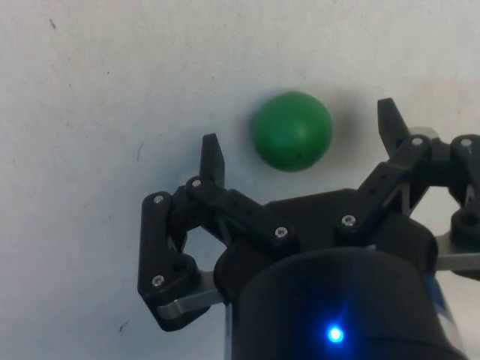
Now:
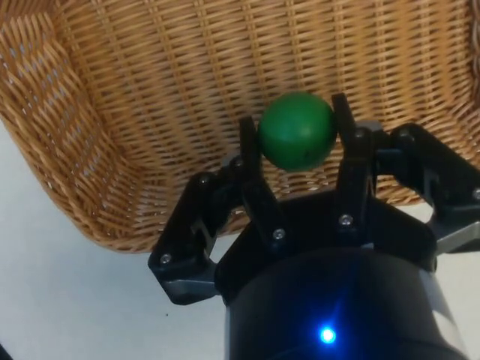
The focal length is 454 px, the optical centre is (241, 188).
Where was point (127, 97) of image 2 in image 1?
out of view
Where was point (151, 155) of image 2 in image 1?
out of view
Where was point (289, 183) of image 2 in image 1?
out of view
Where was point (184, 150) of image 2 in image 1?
out of view
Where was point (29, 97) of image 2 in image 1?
out of view
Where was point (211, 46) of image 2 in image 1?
out of view
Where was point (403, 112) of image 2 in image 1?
out of view
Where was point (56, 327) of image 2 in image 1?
out of view
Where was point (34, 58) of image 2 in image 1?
out of view
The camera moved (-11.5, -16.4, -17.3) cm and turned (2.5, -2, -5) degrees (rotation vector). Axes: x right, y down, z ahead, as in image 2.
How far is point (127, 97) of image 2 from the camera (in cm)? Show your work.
Match in image 1: out of view, so can't triangulate
Depth by eye ≈ 29.7 cm
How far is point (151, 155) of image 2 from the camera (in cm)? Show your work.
Match in image 1: out of view, so can't triangulate
Depth by eye ≈ 32.0 cm
